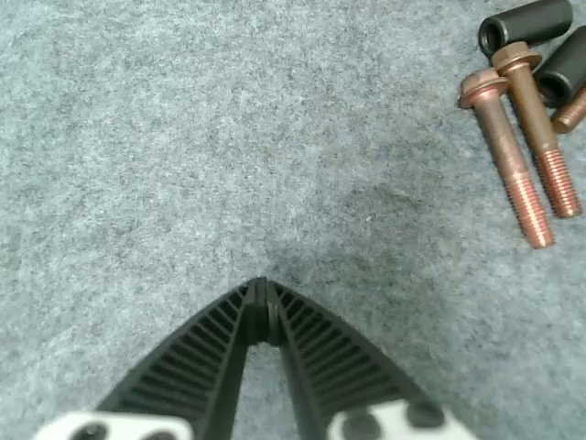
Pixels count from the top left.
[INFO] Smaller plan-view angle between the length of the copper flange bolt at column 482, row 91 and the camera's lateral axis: 72°
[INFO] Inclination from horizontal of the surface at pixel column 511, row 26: 7°
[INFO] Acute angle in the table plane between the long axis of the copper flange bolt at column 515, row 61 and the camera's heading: 15°
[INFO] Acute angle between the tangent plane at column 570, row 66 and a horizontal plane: 6°
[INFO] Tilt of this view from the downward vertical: 17°
